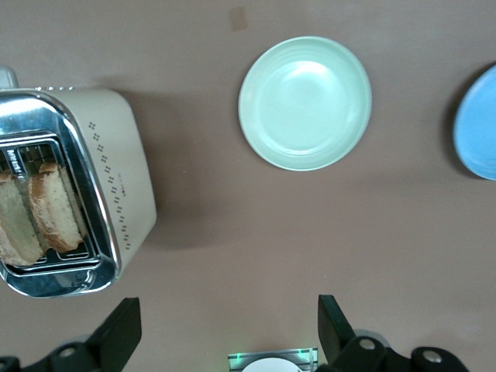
Imagine someone sliding the toaster over to the plate at (305, 102). Right or left, in the image?
1. right
2. left
Answer: 1. right
Does the plate at (305, 102) measure more than 30 cm in width?
1. No
2. Yes
Answer: 1. No
Does the toaster have to move farther from or closer to the camera to get to the plate at (305, 102)?
1. farther
2. closer
Answer: 1. farther
